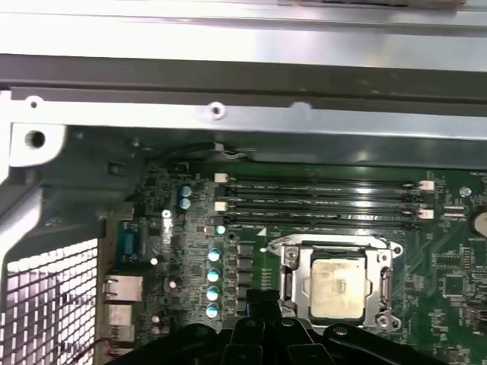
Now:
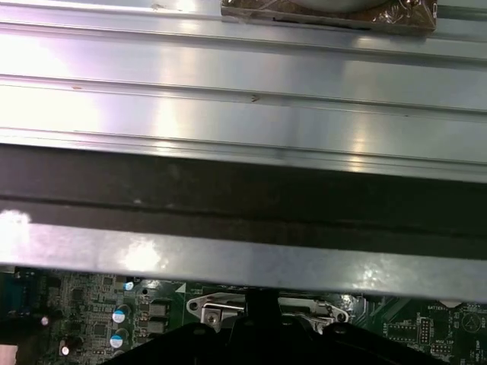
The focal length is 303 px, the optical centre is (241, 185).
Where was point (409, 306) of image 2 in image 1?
[453, 239]
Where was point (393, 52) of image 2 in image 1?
[427, 25]
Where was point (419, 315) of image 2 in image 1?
[462, 246]
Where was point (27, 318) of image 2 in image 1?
[134, 262]
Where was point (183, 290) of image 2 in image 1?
[264, 234]
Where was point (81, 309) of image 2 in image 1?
[178, 253]
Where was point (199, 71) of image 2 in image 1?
[260, 49]
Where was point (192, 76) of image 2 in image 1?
[253, 54]
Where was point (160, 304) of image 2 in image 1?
[246, 245]
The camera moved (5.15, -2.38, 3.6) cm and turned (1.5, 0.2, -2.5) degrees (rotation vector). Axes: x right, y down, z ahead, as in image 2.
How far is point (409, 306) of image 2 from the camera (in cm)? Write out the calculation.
Match in image 1: (453, 239)
Lens distortion: small
With the camera's turn undone = (453, 239) rotated by (-1.5, -0.2, 2.5) degrees = (450, 256)
Disparity in y = 256 - 306 = -50 px
Pixels from centre = 256 - 185 = 71 px
Depth = (focal length * move down - pixels from centre * move ahead) / disparity = (303 * (-2.38) - 71 * 3.6) / (-50) = (-721.14 - 255.6) / (-50) = -976.74 / (-50) = 19.5 cm
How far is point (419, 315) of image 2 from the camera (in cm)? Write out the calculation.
Match in image 1: (462, 246)
Lens distortion: small
With the camera's turn undone = (462, 246) rotated by (-1.5, -0.2, 2.5) degrees = (459, 264)
Disparity in y = 264 - 315 = -51 px
Pixels from centre = 264 - 185 = 79 px
Depth = (focal length * move down - pixels from centre * move ahead) / disparity = (303 * (-2.38) - 79 * 3.6) / (-51) = (-721.14 - 284.4) / (-51) = -1005.54 / (-51) = 19.7 cm
